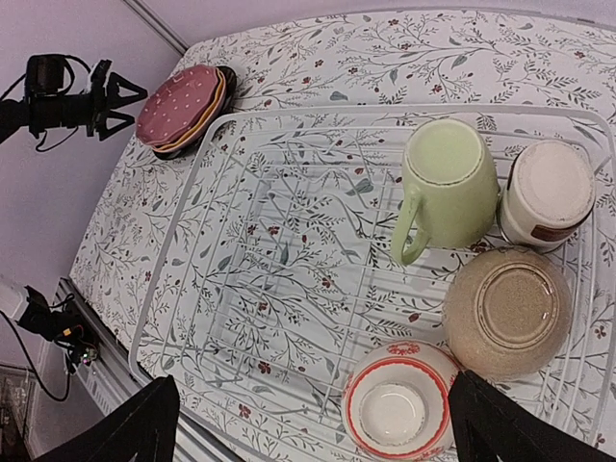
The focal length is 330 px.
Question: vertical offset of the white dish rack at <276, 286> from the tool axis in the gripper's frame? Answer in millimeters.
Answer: down 136 mm

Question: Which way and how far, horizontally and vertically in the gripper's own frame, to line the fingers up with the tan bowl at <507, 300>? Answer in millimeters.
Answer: right 134 mm, then down 38 mm

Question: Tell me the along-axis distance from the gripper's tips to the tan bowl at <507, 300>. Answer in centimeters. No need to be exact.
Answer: about 9 cm

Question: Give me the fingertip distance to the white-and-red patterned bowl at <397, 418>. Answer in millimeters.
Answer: about 143 mm

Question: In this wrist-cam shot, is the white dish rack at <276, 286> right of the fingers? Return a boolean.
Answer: false

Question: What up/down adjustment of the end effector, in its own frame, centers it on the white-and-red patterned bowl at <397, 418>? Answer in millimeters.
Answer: down 116 mm

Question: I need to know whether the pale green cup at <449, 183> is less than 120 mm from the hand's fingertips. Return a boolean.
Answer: false

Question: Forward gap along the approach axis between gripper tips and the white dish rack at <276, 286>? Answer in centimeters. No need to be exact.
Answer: about 25 cm

